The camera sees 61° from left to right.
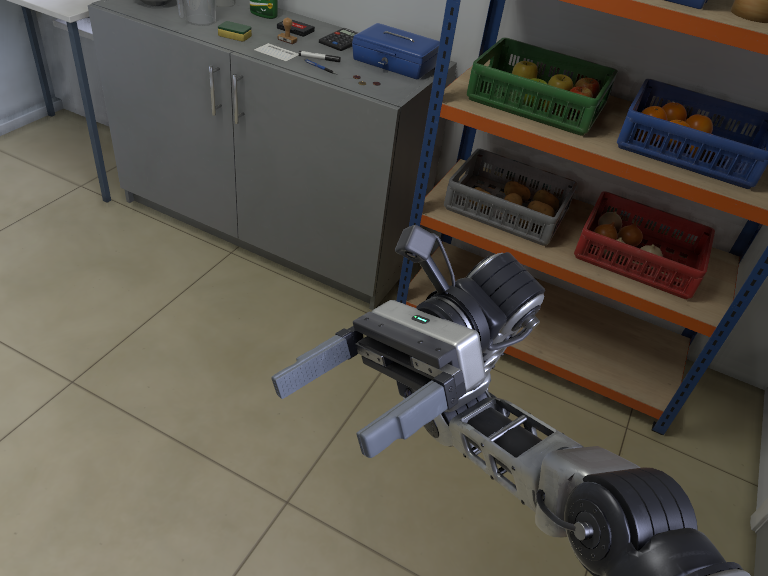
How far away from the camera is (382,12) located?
7.310ft

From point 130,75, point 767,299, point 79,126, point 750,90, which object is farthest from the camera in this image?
point 79,126

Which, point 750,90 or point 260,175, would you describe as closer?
point 750,90

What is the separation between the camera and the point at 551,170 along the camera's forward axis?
7.417 feet

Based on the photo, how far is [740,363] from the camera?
233.4 centimetres

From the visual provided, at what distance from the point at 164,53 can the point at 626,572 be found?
7.062 ft

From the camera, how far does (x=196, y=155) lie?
2.38 metres

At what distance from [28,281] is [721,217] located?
7.832 ft

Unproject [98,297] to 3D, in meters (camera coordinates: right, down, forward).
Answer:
(-1.022, 0.034, 2.327)

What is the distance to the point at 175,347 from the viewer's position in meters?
2.19

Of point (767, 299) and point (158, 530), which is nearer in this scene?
point (158, 530)

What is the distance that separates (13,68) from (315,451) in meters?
2.40

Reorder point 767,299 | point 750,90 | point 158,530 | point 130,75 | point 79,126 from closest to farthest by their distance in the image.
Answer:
1. point 158,530
2. point 750,90
3. point 767,299
4. point 130,75
5. point 79,126

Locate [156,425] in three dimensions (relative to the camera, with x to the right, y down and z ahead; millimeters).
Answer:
(-682, 412, 1950)

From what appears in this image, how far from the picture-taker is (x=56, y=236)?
2553mm

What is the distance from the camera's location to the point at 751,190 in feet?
5.45

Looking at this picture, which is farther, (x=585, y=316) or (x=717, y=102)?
(x=585, y=316)

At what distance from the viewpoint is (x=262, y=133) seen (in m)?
2.18

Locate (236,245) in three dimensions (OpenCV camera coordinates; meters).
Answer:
(-0.598, -0.172, 2.634)

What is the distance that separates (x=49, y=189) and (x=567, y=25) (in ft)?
7.14

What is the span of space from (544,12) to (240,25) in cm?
97.9

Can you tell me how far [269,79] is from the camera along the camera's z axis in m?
2.04

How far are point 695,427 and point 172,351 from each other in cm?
177.0
